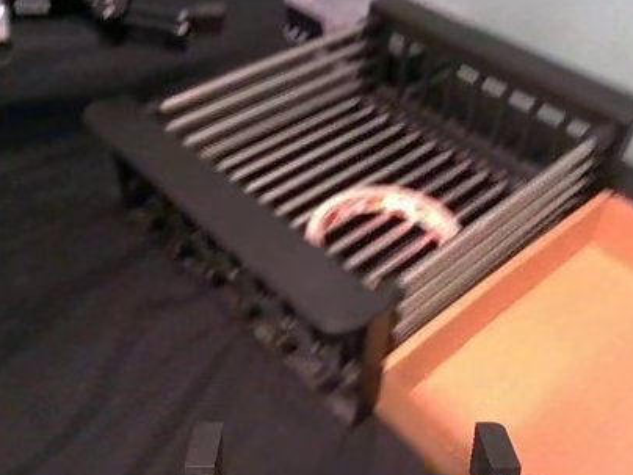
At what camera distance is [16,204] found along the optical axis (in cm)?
42.4

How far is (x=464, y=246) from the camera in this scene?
30.0 centimetres

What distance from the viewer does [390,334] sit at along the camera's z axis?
0.900 ft

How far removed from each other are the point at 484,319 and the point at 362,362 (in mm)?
105

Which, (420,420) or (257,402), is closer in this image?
(420,420)

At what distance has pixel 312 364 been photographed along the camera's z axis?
319 mm

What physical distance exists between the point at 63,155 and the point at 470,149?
0.996 feet

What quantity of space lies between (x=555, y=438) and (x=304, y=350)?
13.2cm

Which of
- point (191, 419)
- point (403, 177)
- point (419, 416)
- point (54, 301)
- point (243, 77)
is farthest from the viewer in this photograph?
point (403, 177)

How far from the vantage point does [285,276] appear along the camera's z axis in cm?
25.6

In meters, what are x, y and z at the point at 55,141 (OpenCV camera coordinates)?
(-0.201, -0.074, 0.481)

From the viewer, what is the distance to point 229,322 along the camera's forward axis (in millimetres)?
350

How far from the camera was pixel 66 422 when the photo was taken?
30.2 centimetres

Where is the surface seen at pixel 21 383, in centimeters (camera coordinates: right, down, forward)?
(-15.3, 7.6, 31.8)

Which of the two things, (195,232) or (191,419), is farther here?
(195,232)

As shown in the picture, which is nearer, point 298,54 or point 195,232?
point 195,232

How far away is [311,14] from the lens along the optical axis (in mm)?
565

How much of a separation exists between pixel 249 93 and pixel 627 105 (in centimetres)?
23.7

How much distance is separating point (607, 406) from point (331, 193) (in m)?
0.217

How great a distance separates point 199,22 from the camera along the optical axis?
14.99 inches

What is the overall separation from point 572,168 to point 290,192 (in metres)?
0.181

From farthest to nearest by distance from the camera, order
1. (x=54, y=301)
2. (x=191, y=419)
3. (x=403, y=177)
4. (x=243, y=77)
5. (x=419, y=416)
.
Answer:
(x=403, y=177), (x=243, y=77), (x=54, y=301), (x=191, y=419), (x=419, y=416)

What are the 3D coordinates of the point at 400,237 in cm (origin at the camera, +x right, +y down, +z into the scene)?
(5.4, 0.0, 39.4)
